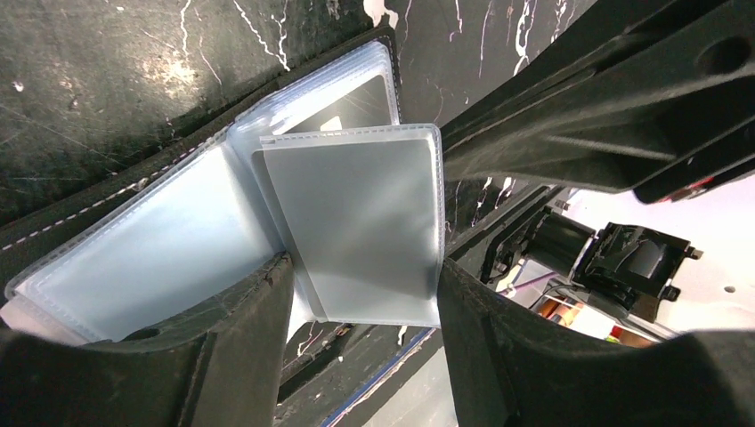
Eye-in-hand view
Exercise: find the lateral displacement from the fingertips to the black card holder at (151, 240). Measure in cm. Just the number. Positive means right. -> -5.9
